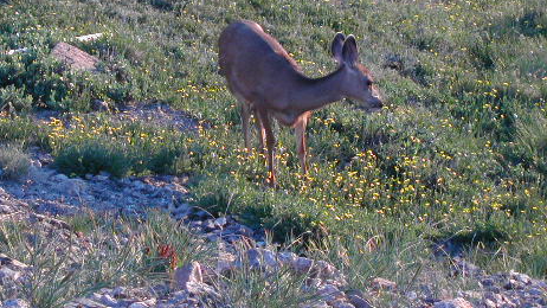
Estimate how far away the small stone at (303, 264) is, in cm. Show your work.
Edges: (290, 264), (313, 264)
Physical size ≈ 14.6 cm
Size in the image = 313 - 290 = 23 px
Focal length ≈ 1870 px
Depth = focal length · physical size / size in the image = 1870 · 14.6 / 23 = 1187.0 cm
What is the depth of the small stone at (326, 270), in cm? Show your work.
Edges: (314, 265), (339, 276)
Physical size ≈ 17.5 cm
Size in the image = √((339 - 314)² + (276 - 265)²) = 27 px
Depth = focal length · physical size / size in the image = 1870 · 17.5 / 27 = 1212.0 cm
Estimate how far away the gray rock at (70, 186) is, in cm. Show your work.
Edges: (57, 187), (86, 187)
Physical size ≈ 24.3 cm
Size in the image = 86 - 57 = 29 px
Depth = focal length · physical size / size in the image = 1870 · 24.3 / 29 = 1566.9 cm
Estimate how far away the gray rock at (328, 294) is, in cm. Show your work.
Edges: (323, 285), (338, 300)
Physical size ≈ 12.9 cm
Size in the image = √((338 - 323)² + (300 - 285)²) = 21 px
Depth = focal length · physical size / size in the image = 1870 · 12.9 / 21 = 1148.7 cm
